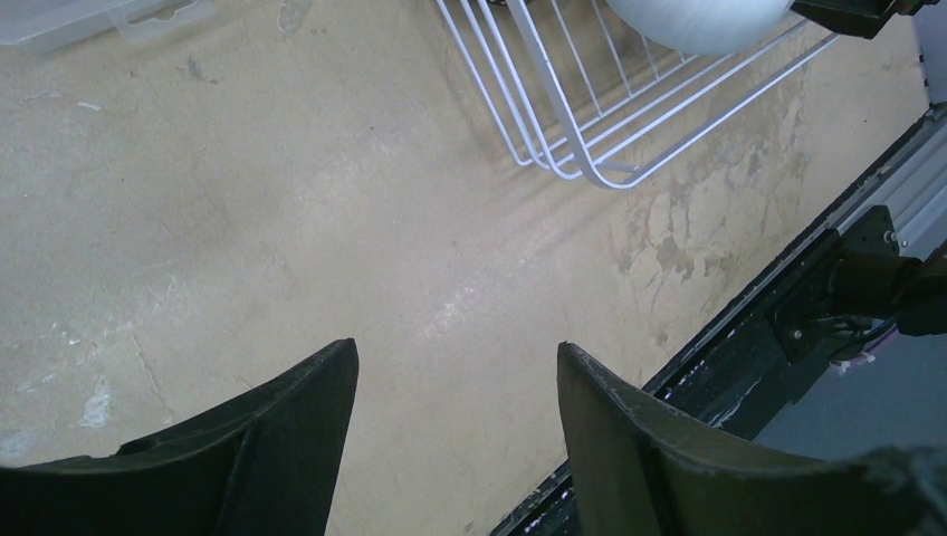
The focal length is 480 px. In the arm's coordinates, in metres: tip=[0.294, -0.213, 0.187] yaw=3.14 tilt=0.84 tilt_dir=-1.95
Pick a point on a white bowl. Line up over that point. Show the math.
White bowl: pixel (698, 27)
Spot straight below the gripper: (362, 287)
Offset right in the picture ≈ 0.165 m
Offset up in the picture ≈ 0.150 m
Picture right, in the arm's axes = (cos(yaw), sin(yaw)) = (cos(3.14), sin(3.14)) = (-1.000, 0.002)
Picture up, in the arm's axes = (-sin(yaw), cos(yaw)) = (-0.002, -1.000)
Move = offset right × picture right + offset up × picture up = 0.165 × (-1.000, 0.002) + 0.150 × (-0.002, -1.000) = (-0.165, -0.150) m
New position = tip + move = (0.294, -0.213) + (-0.165, -0.150) = (0.129, -0.363) m
Length of the move = √((-0.165)² + (-0.150)²) = 0.223 m
Lined up before moving (within 0.02 m)? 0.223 ≥ 0.02, so no
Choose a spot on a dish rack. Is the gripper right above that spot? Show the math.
Dish rack: pixel (583, 86)
Spot straight below the gripper: (362, 287)
Offset right in the picture ≈ 0.163 m
Offset up in the picture ≈ 0.145 m
Picture right, in the arm's axes = (cos(yaw), sin(yaw)) = (cos(3.14), sin(3.14)) = (-1.000, 0.002)
Picture up, in the arm's axes = (-sin(yaw), cos(yaw)) = (-0.002, -1.000)
Move = offset right × picture right + offset up × picture up = 0.163 × (-1.000, 0.002) + 0.145 × (-0.002, -1.000) = (-0.163, -0.145) m
New position = tip + move = (0.294, -0.213) + (-0.163, -0.145) = (0.131, -0.358) m
Length of the move = √((-0.163)² + (-0.145)²) = 0.218 m
Lined up (within 0.02 m)? 0.218 ≥ 0.02, so no
